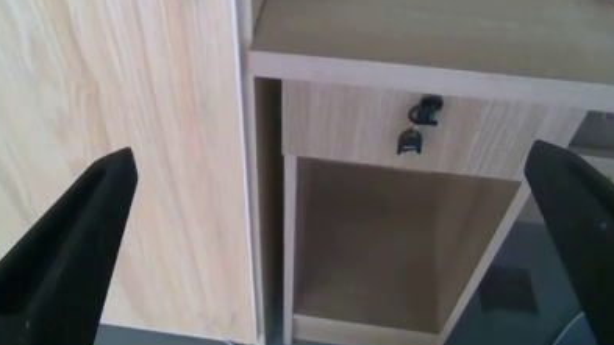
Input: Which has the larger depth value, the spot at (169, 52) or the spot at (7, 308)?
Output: Out of the spot at (169, 52) and the spot at (7, 308), the one further from the camera is the spot at (169, 52).
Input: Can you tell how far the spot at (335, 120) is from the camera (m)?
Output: Along the camera's viewing axis, the spot at (335, 120) is 0.532 m out.
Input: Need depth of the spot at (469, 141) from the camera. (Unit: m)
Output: The spot at (469, 141) lies at roughly 0.537 m from the camera.
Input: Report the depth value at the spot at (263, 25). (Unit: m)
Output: The spot at (263, 25) lies at roughly 0.494 m from the camera.
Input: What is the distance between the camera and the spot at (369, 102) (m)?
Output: Seen from the camera, the spot at (369, 102) lies at a depth of 0.508 m.
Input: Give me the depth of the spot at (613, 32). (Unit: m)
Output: Seen from the camera, the spot at (613, 32) lies at a depth of 0.515 m.
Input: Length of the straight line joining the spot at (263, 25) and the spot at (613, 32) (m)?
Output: Measured point to point, the spot at (263, 25) and the spot at (613, 32) are 0.343 m apart.
